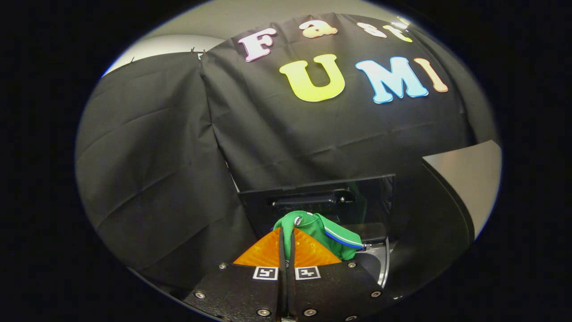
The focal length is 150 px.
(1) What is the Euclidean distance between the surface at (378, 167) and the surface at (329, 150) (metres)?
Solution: approx. 0.282 metres
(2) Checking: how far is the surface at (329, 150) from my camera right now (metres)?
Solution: approx. 0.710 metres
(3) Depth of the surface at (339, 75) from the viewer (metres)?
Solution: approx. 0.583 metres
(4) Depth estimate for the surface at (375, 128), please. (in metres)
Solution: approx. 0.616 metres
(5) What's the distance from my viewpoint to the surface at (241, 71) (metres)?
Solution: approx. 0.647 metres
